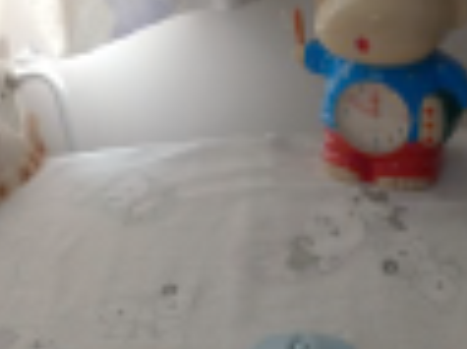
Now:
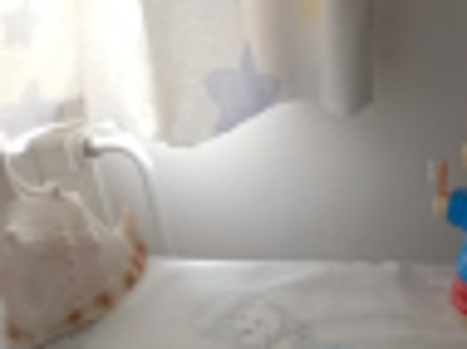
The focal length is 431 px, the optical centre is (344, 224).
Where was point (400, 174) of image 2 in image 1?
[299, 73]
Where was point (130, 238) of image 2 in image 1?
[30, 138]
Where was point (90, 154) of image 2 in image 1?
[12, 86]
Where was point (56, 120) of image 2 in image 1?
out of view
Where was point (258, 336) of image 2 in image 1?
[123, 200]
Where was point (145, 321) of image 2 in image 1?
[29, 203]
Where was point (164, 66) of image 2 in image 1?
out of view
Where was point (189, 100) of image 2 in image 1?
[86, 8]
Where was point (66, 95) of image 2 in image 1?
out of view
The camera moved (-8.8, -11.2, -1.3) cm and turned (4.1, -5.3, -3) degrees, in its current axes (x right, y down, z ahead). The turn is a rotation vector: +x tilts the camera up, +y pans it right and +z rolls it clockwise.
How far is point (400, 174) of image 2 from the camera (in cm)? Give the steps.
In image 1: (299, 73)
Lens distortion: too large to triangulate
Estimated depth ~ 68.0 cm
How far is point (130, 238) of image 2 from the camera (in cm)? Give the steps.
In image 1: (30, 138)
Lens distortion: too large to triangulate
Estimated depth ~ 47.8 cm
